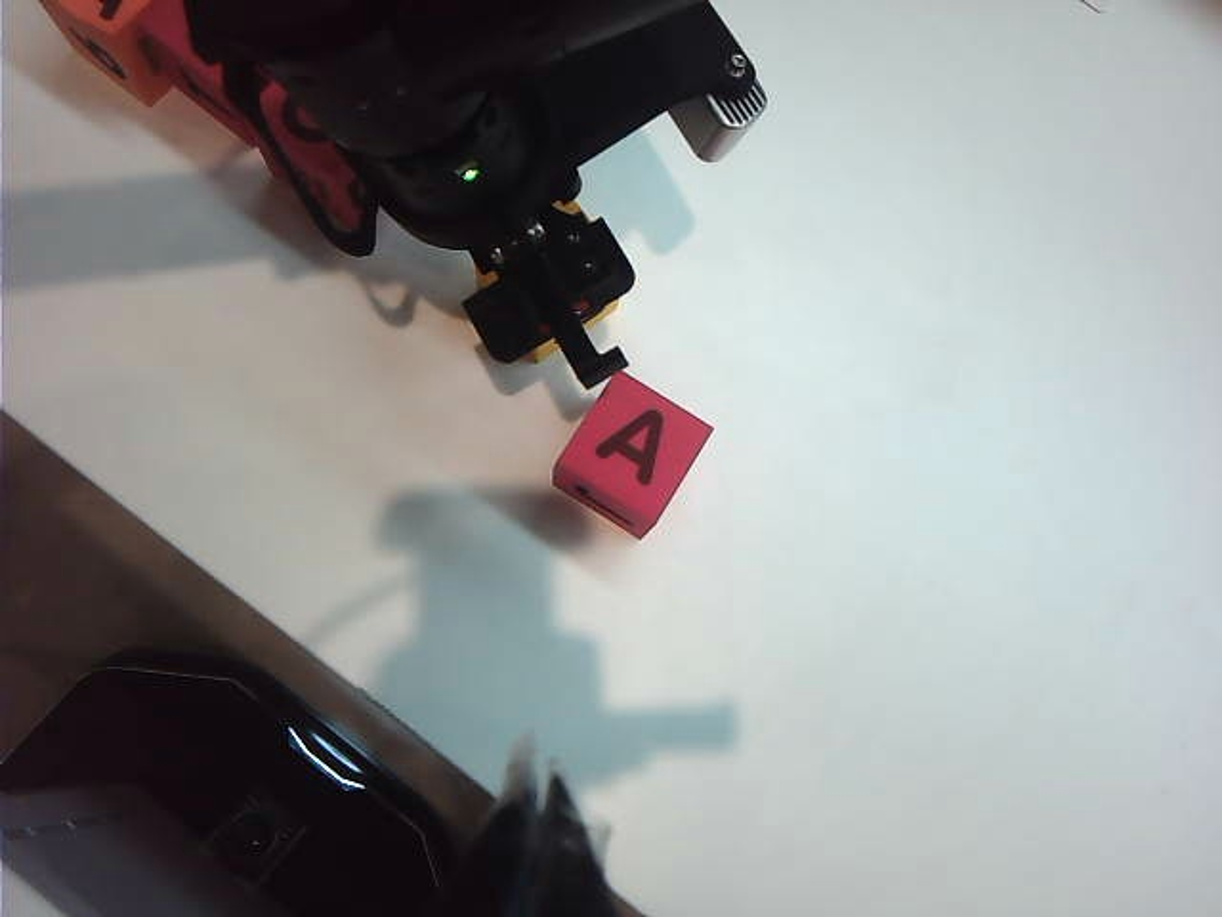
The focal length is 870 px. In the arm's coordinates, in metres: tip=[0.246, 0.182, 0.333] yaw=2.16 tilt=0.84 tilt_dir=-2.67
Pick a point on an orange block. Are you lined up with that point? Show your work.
Orange block: at (104, 29)
Going straight down, the gripper lands at: (524, 725)
Offset right in the picture: about -0.202 m
Offset up in the picture: about 0.297 m
Picture right, in the arm's axes = (cos(yaw), sin(yaw)) = (cos(2.16), sin(2.16)) = (-0.556, 0.831)
Picture up, in the arm's axes = (-sin(yaw), cos(yaw)) = (-0.831, -0.556)
Move = offset right * picture right + offset up * picture up = -0.202 * (-0.556, 0.831) + 0.297 * (-0.831, -0.556) = (-0.134, -0.333) m
New position = tip + move = (0.246, 0.182) + (-0.134, -0.333) = (0.112, -0.151) m
Distance to move = sqrt((-0.134)^2 + (-0.333)^2) = 0.359 m
Lined up (within 0.02 m)? 0.359 >= 0.02, so no
